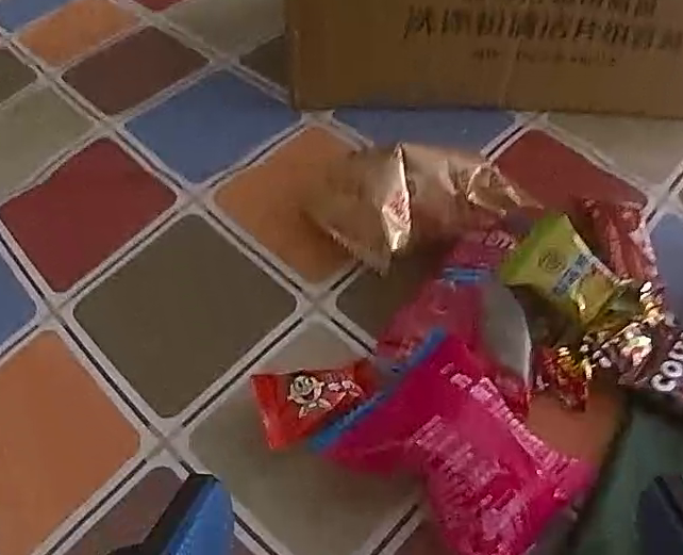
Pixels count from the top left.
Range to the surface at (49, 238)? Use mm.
265

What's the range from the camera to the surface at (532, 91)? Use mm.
297

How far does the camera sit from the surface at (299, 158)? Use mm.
289

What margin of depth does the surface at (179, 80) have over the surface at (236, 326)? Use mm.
95

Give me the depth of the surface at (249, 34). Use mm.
357

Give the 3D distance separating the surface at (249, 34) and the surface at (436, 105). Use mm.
125

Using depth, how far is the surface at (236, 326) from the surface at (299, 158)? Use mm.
91

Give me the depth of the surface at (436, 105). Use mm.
307

